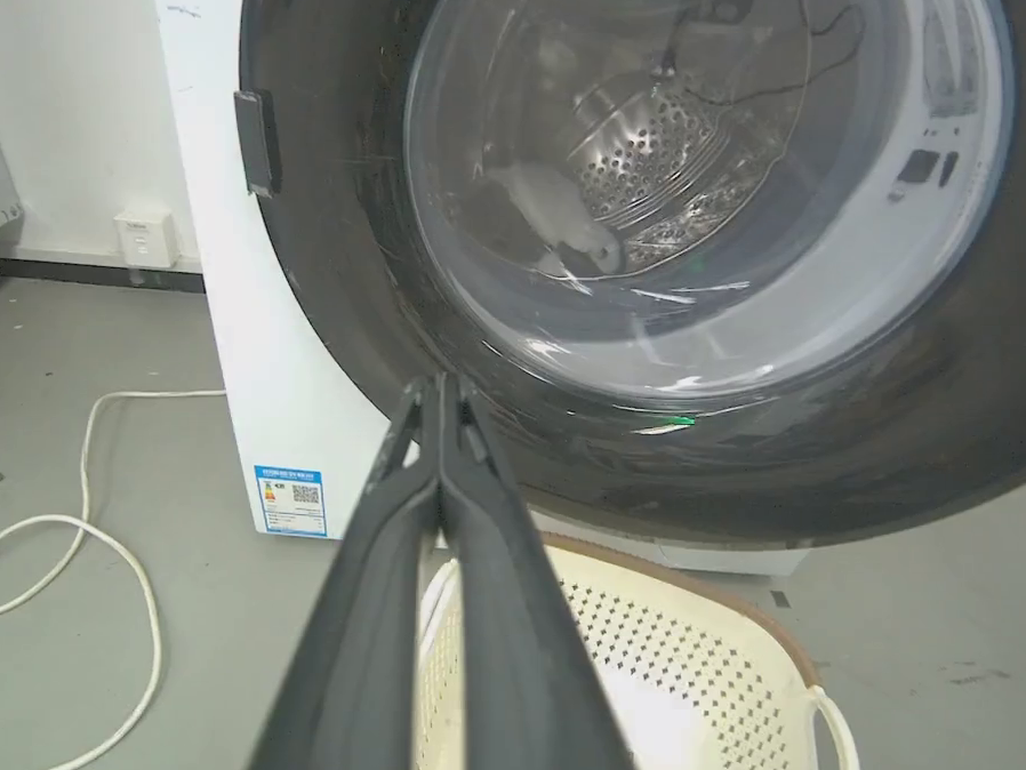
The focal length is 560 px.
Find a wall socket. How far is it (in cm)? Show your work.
Pixel: (145, 226)
Endpoints: (140, 211), (154, 267)
Span in pixels = sqrt((154 - 140)^2 + (267 - 211)^2) = 58 px
Physical span ≈ 10.6 cm
Distance = focal length * physical span / span in pixels = 560 * 10.6 / 58 = 102.3 cm
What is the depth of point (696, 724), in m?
0.51
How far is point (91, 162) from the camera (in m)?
0.95
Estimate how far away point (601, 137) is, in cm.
39.0
